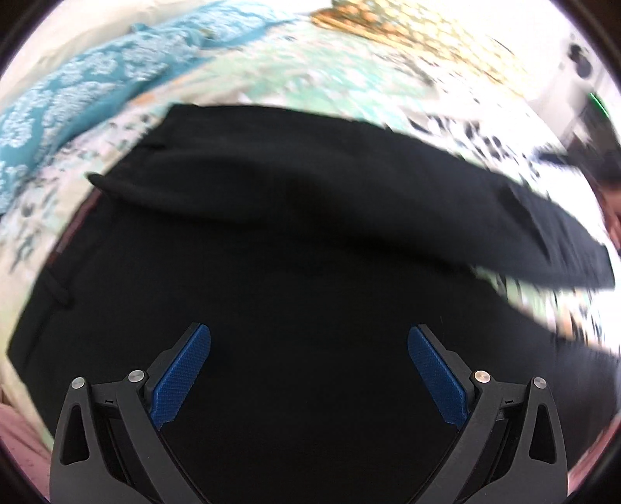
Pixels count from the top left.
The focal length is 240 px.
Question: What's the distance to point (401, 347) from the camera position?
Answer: Approximately 11.3 centimeters.

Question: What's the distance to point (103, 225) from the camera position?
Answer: Approximately 13.4 centimeters.

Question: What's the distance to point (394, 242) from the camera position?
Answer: Approximately 13.8 centimeters.

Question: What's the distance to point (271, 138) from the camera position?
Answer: Approximately 19.1 centimeters.

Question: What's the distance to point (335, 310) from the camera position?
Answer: Approximately 12.0 centimeters.

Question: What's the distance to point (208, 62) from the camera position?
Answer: Approximately 34.8 centimeters.

